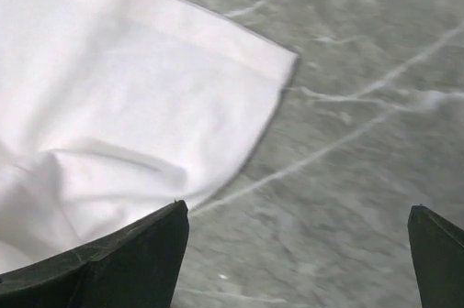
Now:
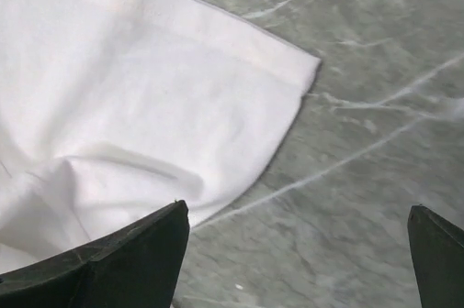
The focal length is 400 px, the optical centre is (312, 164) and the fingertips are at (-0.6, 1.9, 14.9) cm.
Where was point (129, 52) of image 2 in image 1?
[113, 49]
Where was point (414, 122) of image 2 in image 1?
[387, 113]
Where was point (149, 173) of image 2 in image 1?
[134, 166]
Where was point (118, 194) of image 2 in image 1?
[103, 187]
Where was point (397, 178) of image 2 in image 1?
[372, 167]
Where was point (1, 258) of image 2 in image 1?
out of view
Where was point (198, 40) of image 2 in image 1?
[181, 37]
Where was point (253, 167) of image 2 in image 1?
[235, 159]
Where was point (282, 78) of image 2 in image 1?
[261, 73]
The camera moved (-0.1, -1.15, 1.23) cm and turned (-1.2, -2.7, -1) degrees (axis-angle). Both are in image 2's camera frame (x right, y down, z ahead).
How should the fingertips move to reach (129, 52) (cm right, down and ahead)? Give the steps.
Same point in image 1: (113, 49)
Lens distortion: small
With the camera's turn undone = (113, 49) rotated by (1.2, 2.7, 1) degrees = (137, 39)
Disparity in y = 39 − 52 = -13 px
Pixels from centre = 39 − 164 = -125 px
Depth = (focal length × move down − pixels from centre × move ahead) ÷ disparity = (400 × (-1.15) − (-125) × 1.23) ÷ (-13) = (-460 − (-153.75)) ÷ (-13) = -306.25 ÷ (-13) = 23.6 cm
Right of the camera ≈ -10.9 cm
Down from the camera ≈ -6.6 cm
From the fingertips = (right, down, depth) − fingertips = (-10.9, -6.6, 23.6) − (-0.6, 1.9, 14.9) = (-10.3, -8.5, 8.7) cm
Between the fingers? no
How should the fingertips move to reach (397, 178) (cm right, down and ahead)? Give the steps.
Same point in image 1: (372, 167)
Lens distortion: small
With the camera's turn undone = (372, 167) rotated by (1.2, 2.7, 1) degrees = (391, 160)
Disparity in y = 160 − 178 = -18 px
Pixels from centre = 160 − 164 = -4 px
Depth = (focal length × move down − pixels from centre × move ahead) ÷ disparity = (400 × (-1.15) − (-4) × 1.23) ÷ (-18) = (-460 − (-4.92)) ÷ (-18) = -455.08 ÷ (-18) = 25.3 cm
Right of the camera = (x − centre x) × depth ÷ focal length = (397 − 312) × 25.3 ÷ 400 = 5.4 cm
Down from the camera = (y − centre y) × depth ÷ focal length = (178 − 164) × 25.3 ÷ 400 = 0.9 cm
From the fingertips = (right, down, depth) − fingertips = (5.4, 0.9, 25.3) − (-0.6, 1.9, 14.9) = (6.0, -1.0, 10.4) cm
Between the fingers? no
